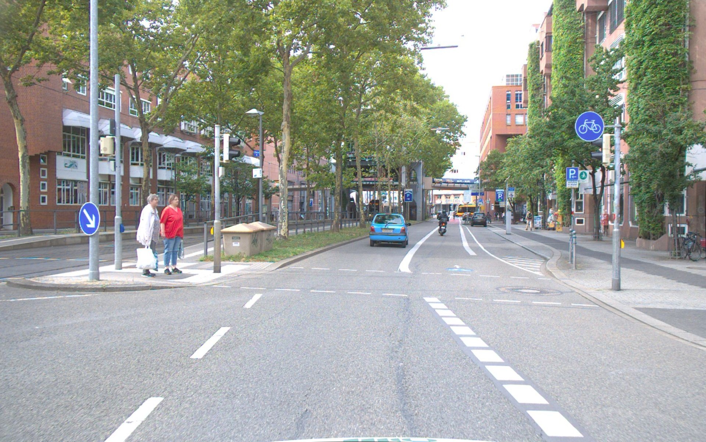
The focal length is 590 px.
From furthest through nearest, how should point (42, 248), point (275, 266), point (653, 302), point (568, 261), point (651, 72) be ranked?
1. point (651, 72)
2. point (42, 248)
3. point (568, 261)
4. point (275, 266)
5. point (653, 302)

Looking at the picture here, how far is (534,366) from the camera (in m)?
6.13

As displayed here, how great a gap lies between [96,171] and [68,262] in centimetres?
4090

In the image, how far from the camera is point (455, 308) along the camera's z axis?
32.0 ft

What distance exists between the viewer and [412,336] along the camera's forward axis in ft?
24.4

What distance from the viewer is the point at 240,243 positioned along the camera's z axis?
56.0 feet

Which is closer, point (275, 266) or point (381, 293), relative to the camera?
point (381, 293)

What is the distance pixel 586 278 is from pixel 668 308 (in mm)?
3847

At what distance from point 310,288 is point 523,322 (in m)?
4.61

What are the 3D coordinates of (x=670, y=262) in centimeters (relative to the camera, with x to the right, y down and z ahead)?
(992, 137, 1889)

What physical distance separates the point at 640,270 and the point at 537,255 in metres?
5.92

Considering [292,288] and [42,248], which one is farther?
[42,248]

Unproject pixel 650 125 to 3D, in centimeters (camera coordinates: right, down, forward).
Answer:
(1237, -370, 2520)

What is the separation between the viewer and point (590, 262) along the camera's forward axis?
1807 centimetres

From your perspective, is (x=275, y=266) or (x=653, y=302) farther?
(x=275, y=266)

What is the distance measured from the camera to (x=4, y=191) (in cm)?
4428

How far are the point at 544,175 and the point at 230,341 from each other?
4897 cm

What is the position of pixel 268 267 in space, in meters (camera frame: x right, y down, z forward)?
(-2.31, 1.23, 15.16)

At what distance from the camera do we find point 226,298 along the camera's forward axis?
33.8 feet

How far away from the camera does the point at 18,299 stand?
9.64 metres

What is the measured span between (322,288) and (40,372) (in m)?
6.71

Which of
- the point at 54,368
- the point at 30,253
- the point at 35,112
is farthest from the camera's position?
the point at 35,112

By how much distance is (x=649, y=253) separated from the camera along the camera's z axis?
22.6 metres
